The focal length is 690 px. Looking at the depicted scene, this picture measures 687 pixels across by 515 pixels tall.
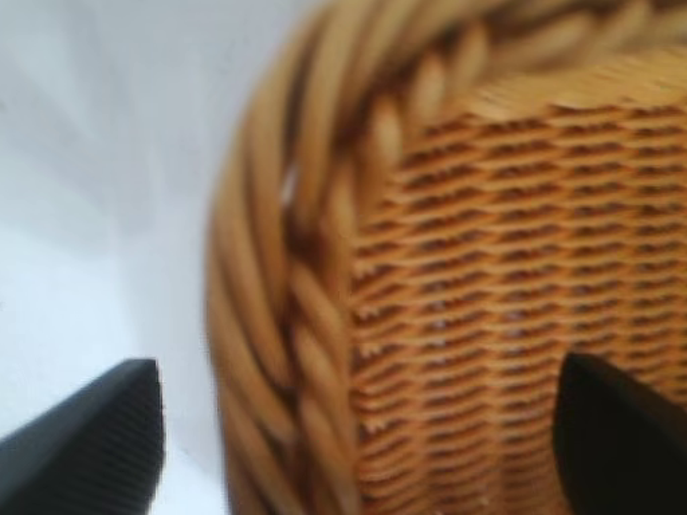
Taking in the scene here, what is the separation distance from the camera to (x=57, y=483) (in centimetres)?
8.6

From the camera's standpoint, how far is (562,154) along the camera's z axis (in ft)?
0.56

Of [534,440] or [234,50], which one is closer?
[234,50]

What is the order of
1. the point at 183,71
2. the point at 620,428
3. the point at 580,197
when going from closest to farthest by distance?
the point at 620,428 → the point at 183,71 → the point at 580,197

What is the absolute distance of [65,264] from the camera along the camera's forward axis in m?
0.16

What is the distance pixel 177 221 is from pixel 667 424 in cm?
11.1

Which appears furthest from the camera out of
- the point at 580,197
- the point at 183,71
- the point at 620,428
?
the point at 580,197

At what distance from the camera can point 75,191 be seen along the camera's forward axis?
15.2 centimetres

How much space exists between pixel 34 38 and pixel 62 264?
0.155 feet

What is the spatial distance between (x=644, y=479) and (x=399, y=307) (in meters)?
0.09

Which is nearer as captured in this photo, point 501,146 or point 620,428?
point 620,428

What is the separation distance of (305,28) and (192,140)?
0.116 feet

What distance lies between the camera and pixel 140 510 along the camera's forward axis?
0.11 meters

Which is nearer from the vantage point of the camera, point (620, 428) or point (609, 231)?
point (620, 428)

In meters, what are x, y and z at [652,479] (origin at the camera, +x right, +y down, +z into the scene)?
(0.040, 0.029, 0.089)

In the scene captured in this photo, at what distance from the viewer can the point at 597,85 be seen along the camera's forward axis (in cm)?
16.8

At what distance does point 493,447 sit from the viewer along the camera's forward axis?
0.639 ft

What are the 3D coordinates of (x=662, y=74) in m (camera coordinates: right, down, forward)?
(0.079, -0.045, 0.171)

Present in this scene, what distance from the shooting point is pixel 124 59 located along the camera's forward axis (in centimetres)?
14.7

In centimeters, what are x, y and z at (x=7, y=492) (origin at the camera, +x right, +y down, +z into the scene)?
(-3.6, 2.5, 7.7)

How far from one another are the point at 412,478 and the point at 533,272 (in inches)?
2.52

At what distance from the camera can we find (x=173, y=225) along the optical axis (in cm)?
16.1

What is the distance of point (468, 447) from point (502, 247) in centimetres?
5.8
